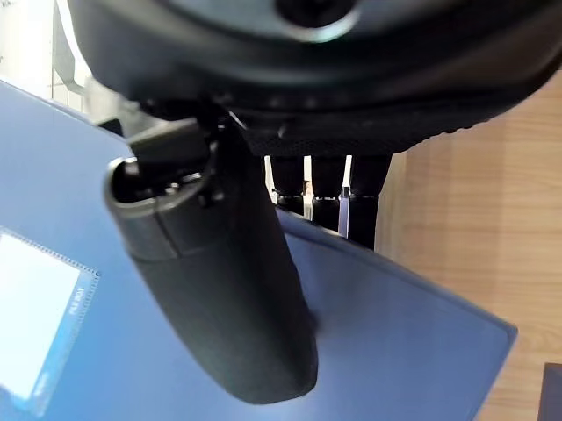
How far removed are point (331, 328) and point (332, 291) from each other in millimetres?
17

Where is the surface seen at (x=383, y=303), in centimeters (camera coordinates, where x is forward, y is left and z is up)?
(12.4, -4.5, -4.2)

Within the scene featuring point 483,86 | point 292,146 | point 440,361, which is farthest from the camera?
point 440,361

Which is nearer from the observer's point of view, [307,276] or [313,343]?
[313,343]

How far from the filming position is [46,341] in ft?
0.468

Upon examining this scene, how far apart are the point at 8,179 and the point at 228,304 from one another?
0.171 meters

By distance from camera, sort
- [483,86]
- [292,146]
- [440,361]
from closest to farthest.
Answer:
[483,86] → [292,146] → [440,361]

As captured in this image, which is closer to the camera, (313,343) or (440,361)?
(313,343)

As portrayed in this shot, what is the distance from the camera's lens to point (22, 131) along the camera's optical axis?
149mm

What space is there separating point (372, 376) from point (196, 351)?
89mm

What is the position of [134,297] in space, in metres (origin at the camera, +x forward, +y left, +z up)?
(0.137, 0.079, -0.044)

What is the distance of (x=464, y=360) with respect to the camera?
11.8 centimetres

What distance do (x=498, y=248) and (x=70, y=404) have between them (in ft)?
1.986

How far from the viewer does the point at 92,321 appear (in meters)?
0.140

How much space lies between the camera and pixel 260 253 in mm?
64

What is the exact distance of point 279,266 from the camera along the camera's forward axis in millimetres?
70

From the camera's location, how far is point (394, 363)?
123 mm

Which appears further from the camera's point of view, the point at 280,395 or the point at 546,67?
the point at 280,395

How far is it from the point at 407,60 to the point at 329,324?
0.362 ft

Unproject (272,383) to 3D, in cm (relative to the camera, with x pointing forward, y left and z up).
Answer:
(8.2, 0.5, -5.3)

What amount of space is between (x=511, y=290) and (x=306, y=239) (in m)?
0.551

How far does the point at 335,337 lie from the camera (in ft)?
0.404

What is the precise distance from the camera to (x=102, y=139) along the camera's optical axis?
12.7 cm
